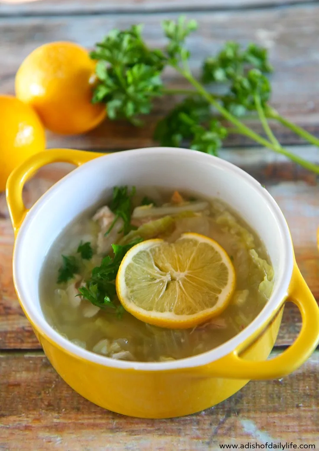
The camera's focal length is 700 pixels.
Quick one: is the whole lemon located at (60, 87) under 100 mm wide?
yes
Okay, and how long is the lemon slice floating in soup located at (176, 281)?
around 57 mm
I need the width of the soup located at (140, 224).
around 114 mm
How wide do my fingers need to spread to hold the white rim of bowl located at (175, 363)?
around 115 mm
How far from the fresh parsley sprig located at (127, 74) is the lemon slice floating in soup located at (176, 281)?
around 142 mm
